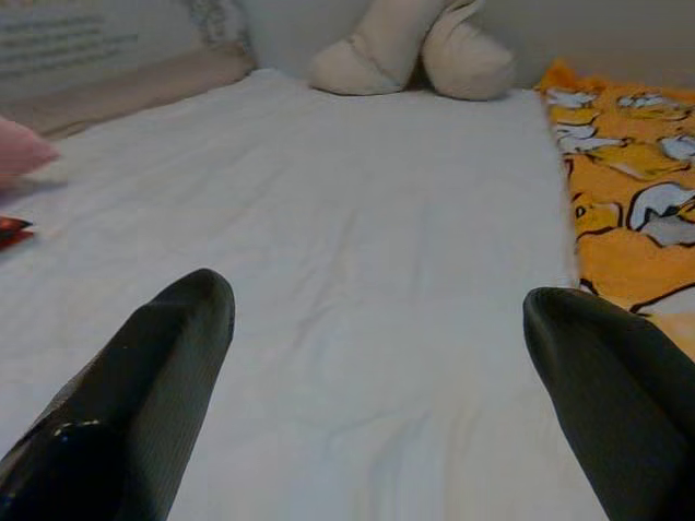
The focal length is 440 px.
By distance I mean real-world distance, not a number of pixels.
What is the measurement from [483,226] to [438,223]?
48 millimetres

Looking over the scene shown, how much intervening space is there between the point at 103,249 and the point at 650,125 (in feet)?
2.911

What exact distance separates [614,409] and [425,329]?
275 millimetres

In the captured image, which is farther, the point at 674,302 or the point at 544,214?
the point at 544,214

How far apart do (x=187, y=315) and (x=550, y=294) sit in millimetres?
73

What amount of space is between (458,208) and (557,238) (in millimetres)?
116

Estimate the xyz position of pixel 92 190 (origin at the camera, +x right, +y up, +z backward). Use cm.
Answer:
(-31.7, 8.7, -55.3)

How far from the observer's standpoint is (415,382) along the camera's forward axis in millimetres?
299

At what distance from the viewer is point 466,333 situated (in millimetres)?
339

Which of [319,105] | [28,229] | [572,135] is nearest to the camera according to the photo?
[28,229]

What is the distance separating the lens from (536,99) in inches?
39.26

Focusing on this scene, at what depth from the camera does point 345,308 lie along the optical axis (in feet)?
1.193

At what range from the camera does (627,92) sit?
100.5 cm

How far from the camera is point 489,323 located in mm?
349

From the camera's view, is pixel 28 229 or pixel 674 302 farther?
pixel 28 229

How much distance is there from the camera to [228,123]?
2.689ft

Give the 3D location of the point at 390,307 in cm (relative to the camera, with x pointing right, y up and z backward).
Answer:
(3.5, -3.9, -36.6)

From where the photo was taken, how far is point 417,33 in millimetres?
1002

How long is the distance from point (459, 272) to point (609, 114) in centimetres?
65.4

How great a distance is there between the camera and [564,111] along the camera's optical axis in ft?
2.860

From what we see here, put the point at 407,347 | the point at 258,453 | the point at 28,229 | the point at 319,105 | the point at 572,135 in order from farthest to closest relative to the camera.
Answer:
the point at 319,105, the point at 572,135, the point at 28,229, the point at 407,347, the point at 258,453

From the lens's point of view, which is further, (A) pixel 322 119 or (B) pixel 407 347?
(A) pixel 322 119

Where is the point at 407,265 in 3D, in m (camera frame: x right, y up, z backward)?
(0.056, -0.005, -0.421)
